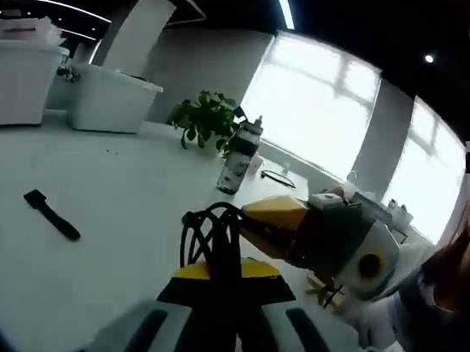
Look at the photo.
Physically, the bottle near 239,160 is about 22.7 centimetres in length.
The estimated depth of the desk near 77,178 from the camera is 26.9 centimetres.
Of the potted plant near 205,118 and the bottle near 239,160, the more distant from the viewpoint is the potted plant.
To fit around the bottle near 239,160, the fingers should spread 7.1 centimetres.
